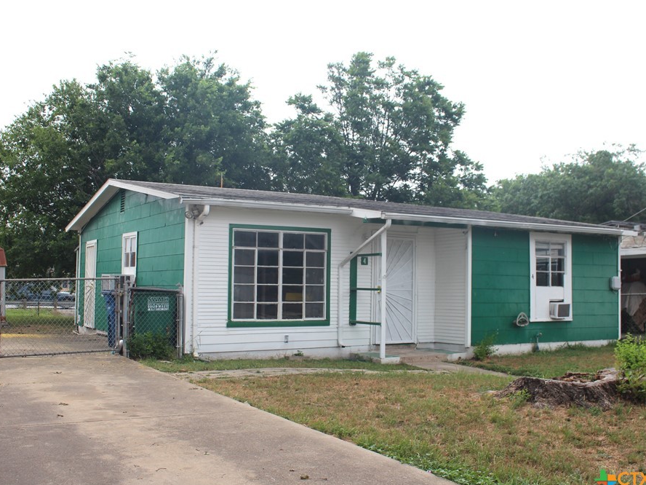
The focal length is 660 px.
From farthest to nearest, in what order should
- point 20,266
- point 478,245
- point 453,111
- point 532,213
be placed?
point 532,213 > point 453,111 > point 20,266 > point 478,245

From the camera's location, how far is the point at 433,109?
33.8 metres

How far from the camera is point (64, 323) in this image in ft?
63.3

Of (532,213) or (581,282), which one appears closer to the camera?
(581,282)

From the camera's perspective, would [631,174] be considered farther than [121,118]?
Yes

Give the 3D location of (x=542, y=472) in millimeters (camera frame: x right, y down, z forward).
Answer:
(1605, 1685, 4909)

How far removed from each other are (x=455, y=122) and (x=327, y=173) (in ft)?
29.8

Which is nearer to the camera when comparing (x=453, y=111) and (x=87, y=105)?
(x=87, y=105)

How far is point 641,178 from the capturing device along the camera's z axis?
3697 cm

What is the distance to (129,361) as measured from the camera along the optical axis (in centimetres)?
1029

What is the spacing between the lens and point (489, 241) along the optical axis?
13.5 meters

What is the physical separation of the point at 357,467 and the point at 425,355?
25.3 feet

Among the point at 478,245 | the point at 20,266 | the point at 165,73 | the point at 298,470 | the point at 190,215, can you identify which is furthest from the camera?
the point at 165,73

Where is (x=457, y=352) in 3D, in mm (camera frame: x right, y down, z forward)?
(2589, 2116, 12833)

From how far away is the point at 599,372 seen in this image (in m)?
7.93

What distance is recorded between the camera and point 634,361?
23.5ft

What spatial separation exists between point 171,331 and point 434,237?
228 inches

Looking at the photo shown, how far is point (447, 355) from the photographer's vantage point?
1260 cm

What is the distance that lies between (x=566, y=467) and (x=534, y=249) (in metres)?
9.66

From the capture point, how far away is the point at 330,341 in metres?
12.2

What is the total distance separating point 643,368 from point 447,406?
2.14 meters

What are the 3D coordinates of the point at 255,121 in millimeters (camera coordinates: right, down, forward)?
(-2836, -5071, 27898)

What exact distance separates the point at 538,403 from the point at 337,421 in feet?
7.10
